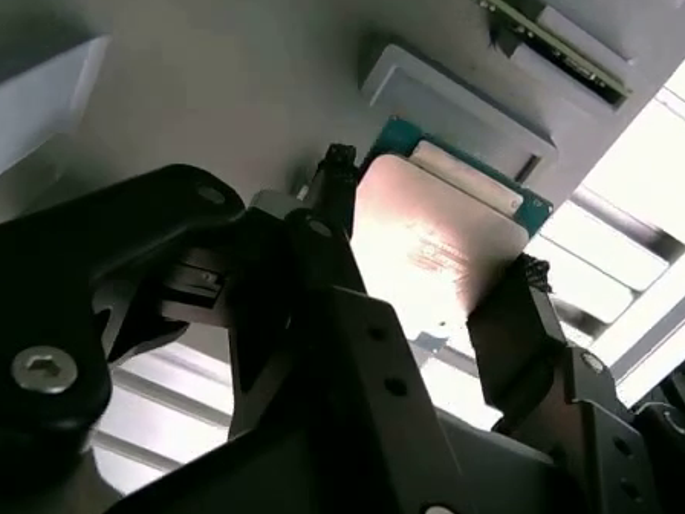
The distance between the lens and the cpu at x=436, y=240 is 14.1 centimeters.
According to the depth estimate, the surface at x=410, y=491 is 6.3 centimeters from the camera.
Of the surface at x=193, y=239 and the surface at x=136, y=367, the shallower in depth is the surface at x=193, y=239.
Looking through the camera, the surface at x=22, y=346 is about 6.7 centimeters away.
